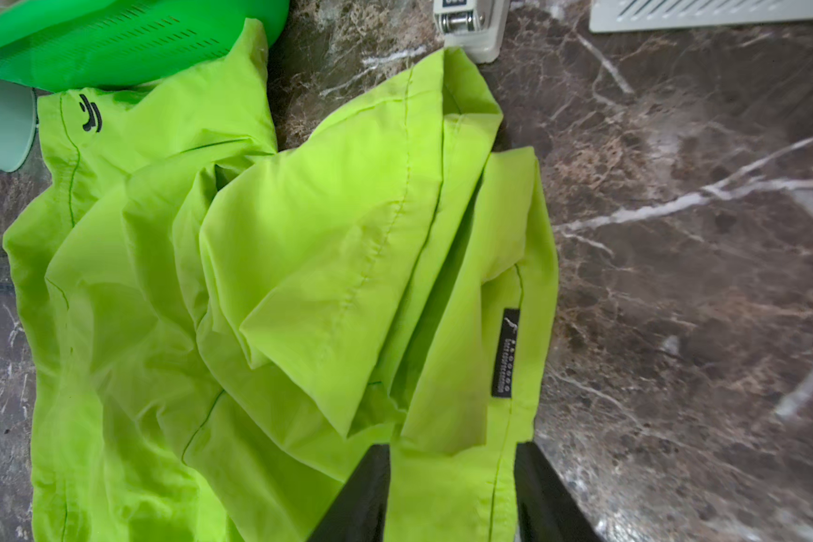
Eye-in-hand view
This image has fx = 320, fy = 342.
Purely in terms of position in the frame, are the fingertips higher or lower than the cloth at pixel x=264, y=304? The fingertips are lower in the frame.
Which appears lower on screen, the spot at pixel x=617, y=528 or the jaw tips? In the picture, the spot at pixel x=617, y=528 appears lower than the jaw tips.
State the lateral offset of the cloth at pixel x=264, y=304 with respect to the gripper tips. 80 millimeters to the left, approximately.
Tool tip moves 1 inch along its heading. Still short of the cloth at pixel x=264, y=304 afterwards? Yes.
